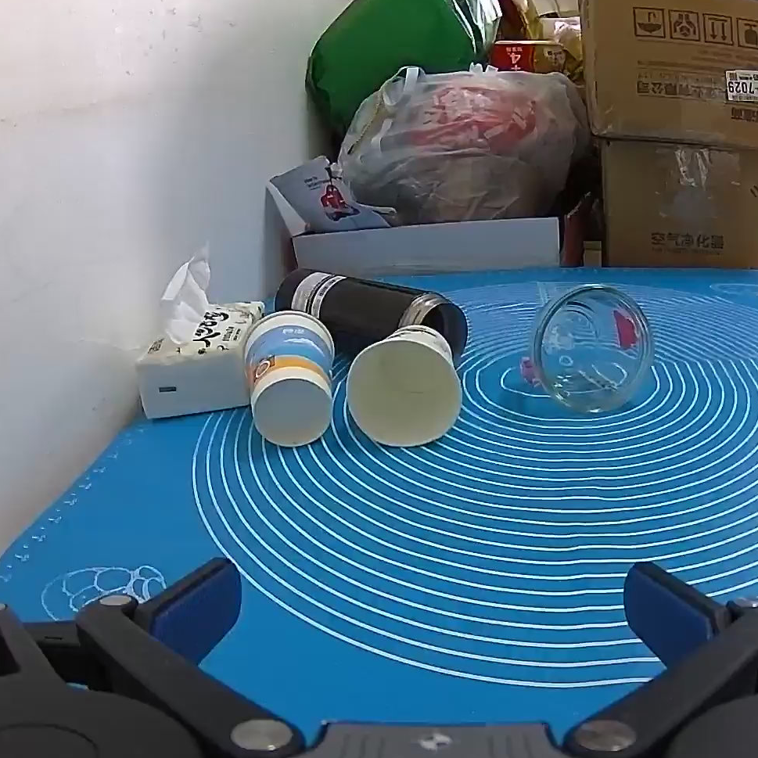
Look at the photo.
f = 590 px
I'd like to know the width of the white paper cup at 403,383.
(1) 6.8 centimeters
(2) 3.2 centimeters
1

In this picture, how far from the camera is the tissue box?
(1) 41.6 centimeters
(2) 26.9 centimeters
1

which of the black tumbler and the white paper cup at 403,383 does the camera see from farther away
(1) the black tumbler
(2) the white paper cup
1

